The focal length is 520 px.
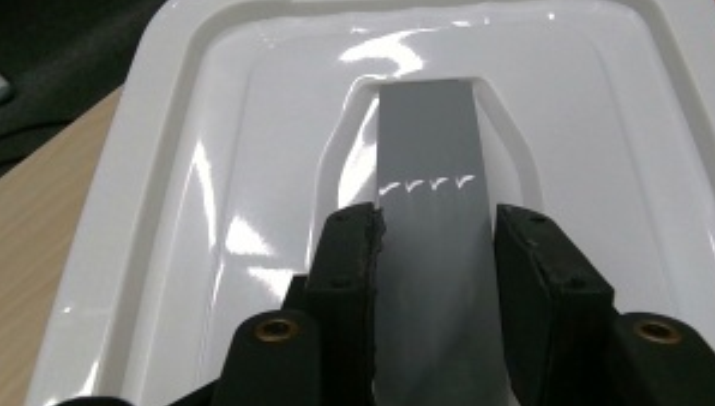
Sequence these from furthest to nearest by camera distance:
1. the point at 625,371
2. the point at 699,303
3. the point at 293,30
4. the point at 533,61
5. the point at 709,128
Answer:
the point at 293,30, the point at 533,61, the point at 709,128, the point at 699,303, the point at 625,371

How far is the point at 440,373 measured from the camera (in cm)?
9.3

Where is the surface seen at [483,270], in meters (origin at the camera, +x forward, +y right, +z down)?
(0.105, 0.026, 0.014)

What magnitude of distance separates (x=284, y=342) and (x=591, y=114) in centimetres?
15.0

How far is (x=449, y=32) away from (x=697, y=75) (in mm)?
88

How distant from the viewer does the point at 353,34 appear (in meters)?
0.210

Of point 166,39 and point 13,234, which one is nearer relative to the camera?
point 166,39

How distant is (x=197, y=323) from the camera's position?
15.8 cm

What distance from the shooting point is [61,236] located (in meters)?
0.361

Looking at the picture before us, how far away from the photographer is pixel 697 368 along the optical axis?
0.196ft

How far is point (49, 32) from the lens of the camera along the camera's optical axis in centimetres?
166.4

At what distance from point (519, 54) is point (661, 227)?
8.2 cm

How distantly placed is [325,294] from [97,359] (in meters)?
0.091

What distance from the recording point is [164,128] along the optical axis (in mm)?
188

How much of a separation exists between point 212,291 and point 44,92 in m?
1.601

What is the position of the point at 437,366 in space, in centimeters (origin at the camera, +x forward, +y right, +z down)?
(9.4, 1.5, 3.0)

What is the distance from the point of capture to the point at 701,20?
182mm

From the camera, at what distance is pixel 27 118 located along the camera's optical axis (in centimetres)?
144.6

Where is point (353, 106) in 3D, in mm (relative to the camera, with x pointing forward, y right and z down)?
(192, -1, -35)

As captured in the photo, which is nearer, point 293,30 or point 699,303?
point 699,303

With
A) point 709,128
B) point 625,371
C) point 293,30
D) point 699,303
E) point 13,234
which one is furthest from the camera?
point 13,234

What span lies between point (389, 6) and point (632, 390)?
0.600 ft

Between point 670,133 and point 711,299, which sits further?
point 670,133
